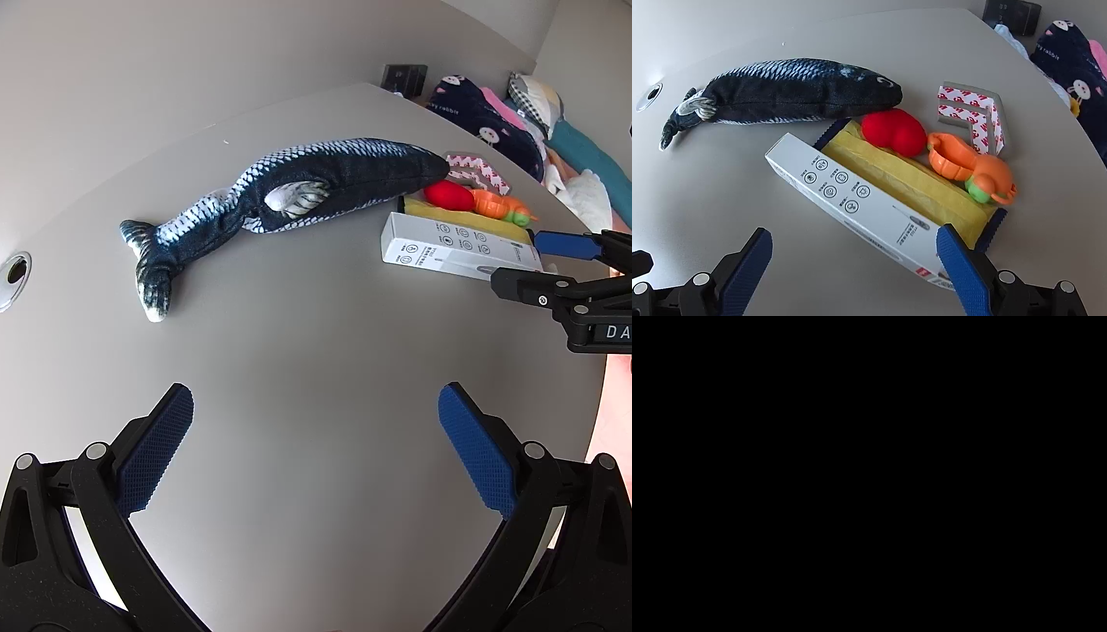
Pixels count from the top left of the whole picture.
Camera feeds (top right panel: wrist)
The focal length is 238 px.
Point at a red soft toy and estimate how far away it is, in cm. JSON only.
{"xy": [894, 131], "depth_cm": 16.4}
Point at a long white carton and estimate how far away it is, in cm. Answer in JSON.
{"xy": [853, 204], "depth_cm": 14.1}
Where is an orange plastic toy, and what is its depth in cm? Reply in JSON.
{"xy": [973, 169], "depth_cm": 14.5}
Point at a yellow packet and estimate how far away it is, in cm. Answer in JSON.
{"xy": [904, 177], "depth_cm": 15.5}
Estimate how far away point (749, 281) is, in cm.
8.3
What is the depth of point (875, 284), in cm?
14.0
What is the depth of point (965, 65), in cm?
24.1
